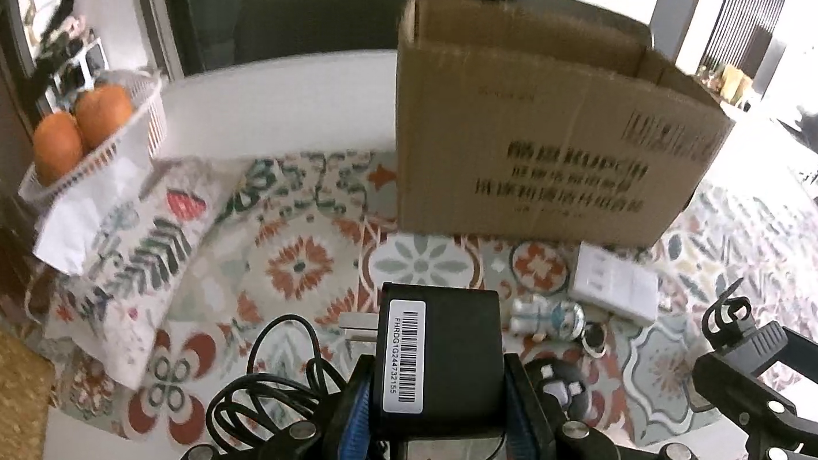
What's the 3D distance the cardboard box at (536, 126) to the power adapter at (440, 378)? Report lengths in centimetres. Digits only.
15.6

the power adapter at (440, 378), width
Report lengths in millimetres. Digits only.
40

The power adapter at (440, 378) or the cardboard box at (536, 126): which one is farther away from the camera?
cardboard box

